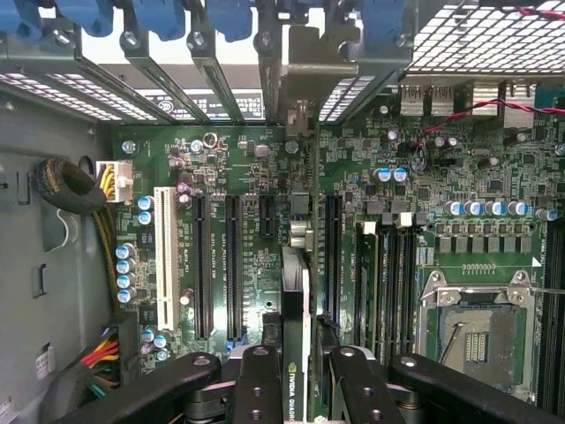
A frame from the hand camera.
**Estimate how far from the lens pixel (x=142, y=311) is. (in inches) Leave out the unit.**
8.6

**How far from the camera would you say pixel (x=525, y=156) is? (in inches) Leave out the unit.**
8.6

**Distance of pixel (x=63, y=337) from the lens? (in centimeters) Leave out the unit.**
17.6

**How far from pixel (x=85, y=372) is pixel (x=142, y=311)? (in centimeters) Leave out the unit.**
5.0

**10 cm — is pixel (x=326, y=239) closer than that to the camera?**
no

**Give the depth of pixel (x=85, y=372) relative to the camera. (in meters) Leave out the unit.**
0.172

